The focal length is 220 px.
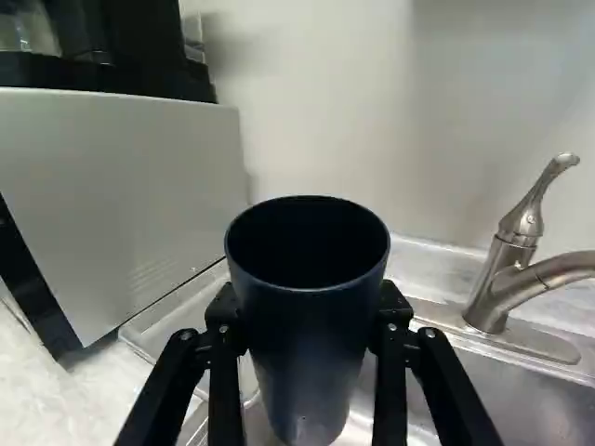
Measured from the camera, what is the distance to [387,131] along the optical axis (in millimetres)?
401

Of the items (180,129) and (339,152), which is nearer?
(180,129)

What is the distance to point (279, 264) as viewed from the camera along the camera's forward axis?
15.5cm

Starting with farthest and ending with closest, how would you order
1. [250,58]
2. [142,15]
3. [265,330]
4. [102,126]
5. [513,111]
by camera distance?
[250,58]
[513,111]
[142,15]
[102,126]
[265,330]

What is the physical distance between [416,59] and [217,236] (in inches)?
18.17

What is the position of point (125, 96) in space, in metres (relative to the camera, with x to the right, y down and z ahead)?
(-0.216, -0.163, 0.259)

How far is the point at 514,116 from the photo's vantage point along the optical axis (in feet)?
1.064

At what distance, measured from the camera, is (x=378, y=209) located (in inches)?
18.19

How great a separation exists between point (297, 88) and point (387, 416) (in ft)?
1.648

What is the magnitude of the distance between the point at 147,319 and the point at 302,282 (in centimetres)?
30.6

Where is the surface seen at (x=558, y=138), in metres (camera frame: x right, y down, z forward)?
(0.369, -0.137, 0.312)

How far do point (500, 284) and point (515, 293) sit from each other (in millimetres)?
19

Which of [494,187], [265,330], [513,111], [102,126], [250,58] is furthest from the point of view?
[250,58]

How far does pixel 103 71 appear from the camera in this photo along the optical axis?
25.6cm

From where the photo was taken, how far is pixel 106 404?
261 mm

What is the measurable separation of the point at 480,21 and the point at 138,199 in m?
0.530

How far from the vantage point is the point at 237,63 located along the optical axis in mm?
465

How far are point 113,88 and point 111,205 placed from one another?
0.147 m

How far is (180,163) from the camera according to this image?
13.06 inches

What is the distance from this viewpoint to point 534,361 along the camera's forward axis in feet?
0.997

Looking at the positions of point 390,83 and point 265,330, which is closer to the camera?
point 265,330

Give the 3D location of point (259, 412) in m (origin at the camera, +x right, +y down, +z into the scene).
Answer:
(-0.054, 0.208, 0.255)

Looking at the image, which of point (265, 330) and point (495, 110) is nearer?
point (265, 330)
